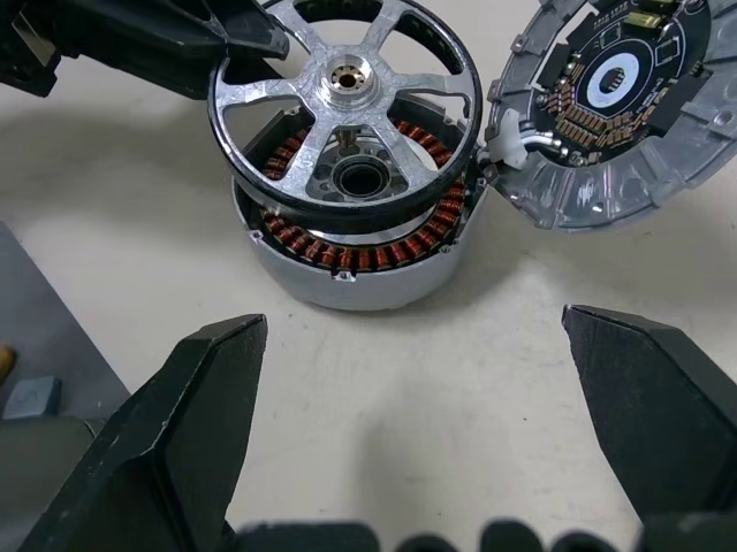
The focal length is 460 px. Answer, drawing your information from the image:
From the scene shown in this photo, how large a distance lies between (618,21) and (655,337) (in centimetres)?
10.8

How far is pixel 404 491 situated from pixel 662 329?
91 mm

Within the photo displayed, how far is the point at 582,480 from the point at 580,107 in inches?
4.53

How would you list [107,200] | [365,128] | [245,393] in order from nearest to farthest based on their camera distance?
[245,393], [365,128], [107,200]

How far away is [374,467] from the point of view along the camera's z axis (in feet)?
0.458

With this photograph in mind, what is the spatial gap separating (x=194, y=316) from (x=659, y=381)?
0.144 meters

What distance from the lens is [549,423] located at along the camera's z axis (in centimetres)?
14.6

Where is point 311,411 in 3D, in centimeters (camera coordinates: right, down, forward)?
(-1.8, 4.3, 14.8)

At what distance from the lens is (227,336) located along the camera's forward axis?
8.1 cm

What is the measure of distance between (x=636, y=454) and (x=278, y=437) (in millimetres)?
103

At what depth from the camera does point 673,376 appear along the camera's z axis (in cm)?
6.8

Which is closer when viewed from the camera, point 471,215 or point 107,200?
point 471,215

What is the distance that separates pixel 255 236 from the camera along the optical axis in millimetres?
150

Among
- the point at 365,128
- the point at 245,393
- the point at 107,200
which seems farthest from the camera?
the point at 107,200

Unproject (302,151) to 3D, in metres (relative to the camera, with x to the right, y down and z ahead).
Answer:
(-0.018, -0.036, 0.128)

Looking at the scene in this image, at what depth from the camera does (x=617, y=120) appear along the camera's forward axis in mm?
125

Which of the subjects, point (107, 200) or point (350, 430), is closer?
point (350, 430)

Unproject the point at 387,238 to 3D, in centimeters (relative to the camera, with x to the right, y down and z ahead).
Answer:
(0.7, -1.4, 15.4)

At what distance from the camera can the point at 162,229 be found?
0.606 feet

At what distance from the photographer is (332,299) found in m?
0.156

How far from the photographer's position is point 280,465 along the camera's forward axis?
14.0 cm

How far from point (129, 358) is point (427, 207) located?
115mm

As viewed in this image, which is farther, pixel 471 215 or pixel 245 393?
pixel 471 215
